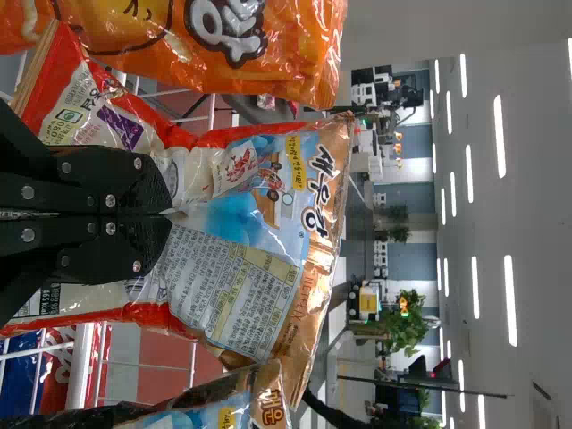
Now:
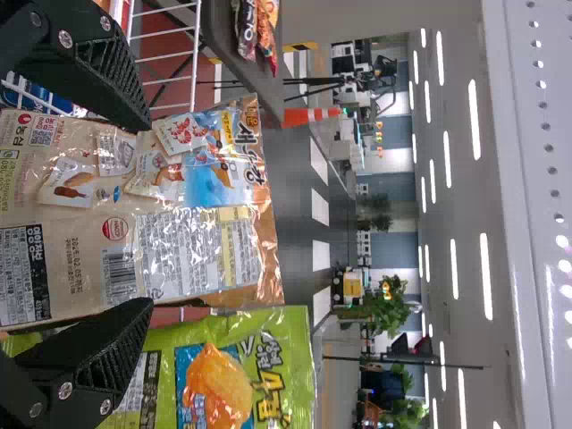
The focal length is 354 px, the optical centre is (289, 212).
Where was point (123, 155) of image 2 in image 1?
out of view
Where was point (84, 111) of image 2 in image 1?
hidden
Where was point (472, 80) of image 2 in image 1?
[498, 96]
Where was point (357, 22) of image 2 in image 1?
[382, 49]
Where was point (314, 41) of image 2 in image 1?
hidden
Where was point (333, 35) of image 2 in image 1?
[356, 61]
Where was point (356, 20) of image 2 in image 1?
[380, 46]
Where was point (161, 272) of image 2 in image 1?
out of view
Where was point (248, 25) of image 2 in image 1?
hidden
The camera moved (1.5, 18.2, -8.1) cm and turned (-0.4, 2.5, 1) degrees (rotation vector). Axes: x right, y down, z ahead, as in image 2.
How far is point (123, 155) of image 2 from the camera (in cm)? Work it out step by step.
In image 1: out of view, so can't triangulate
Estimated depth ≈ 25.1 cm
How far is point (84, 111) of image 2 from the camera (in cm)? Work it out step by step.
In image 1: hidden, so can't triangulate
Estimated depth ≈ 33.6 cm
